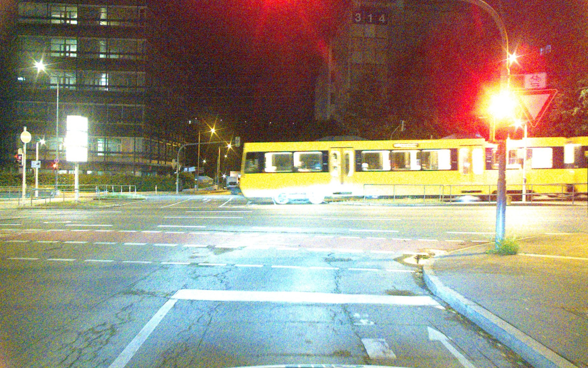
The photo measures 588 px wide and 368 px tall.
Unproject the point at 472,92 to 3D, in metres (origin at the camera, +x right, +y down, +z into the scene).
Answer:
(18.28, -8.86, 51.95)

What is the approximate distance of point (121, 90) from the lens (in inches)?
2378

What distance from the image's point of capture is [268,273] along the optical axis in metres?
8.23

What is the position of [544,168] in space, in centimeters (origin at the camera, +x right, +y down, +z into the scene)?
(1364, -64, 2747)

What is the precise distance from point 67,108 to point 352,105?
3470cm

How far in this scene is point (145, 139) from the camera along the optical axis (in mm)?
61507

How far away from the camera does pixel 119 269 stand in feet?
27.9

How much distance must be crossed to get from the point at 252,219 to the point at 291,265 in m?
9.59

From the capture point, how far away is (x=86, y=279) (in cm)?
749

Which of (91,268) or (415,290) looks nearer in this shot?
(415,290)

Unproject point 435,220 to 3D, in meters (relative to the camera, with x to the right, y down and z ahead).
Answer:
(5.06, 1.42, 18.37)

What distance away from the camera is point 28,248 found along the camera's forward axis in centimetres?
1079

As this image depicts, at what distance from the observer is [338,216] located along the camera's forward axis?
2015 centimetres

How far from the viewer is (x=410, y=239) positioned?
13.3 meters

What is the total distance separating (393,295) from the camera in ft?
22.4

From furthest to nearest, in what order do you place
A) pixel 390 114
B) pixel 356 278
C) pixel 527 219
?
pixel 390 114 > pixel 527 219 > pixel 356 278

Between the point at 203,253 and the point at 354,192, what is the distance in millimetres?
18531

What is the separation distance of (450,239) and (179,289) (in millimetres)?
8745

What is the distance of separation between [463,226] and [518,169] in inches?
502

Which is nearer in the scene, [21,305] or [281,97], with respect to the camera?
[21,305]

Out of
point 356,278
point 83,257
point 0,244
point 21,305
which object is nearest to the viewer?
point 21,305

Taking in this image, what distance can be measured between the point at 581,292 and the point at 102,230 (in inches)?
496

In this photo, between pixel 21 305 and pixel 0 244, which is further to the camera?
pixel 0 244
